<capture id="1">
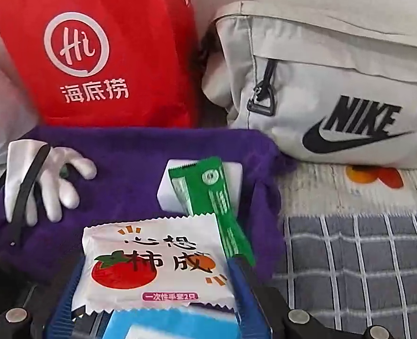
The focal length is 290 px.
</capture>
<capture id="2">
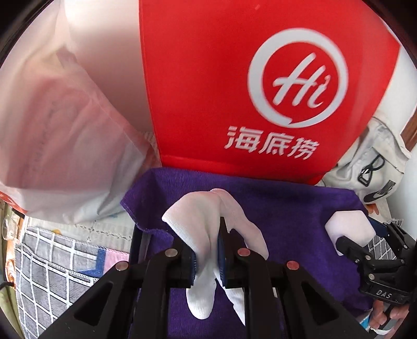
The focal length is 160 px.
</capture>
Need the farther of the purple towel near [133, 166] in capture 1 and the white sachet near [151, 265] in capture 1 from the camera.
The purple towel.
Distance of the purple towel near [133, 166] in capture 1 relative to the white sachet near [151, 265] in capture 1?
26.3 centimetres.
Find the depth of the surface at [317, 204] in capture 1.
30.0 centimetres.
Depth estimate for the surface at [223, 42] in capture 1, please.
29.5 centimetres.
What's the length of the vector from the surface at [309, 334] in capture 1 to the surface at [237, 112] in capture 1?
30.3 centimetres.
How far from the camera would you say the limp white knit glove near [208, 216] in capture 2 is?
10.0 centimetres.
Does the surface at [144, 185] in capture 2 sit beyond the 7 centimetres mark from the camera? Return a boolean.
True
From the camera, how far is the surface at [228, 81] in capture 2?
9.1 centimetres.
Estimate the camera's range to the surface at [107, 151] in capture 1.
36.8 centimetres.
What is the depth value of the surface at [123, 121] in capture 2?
13.4 centimetres.
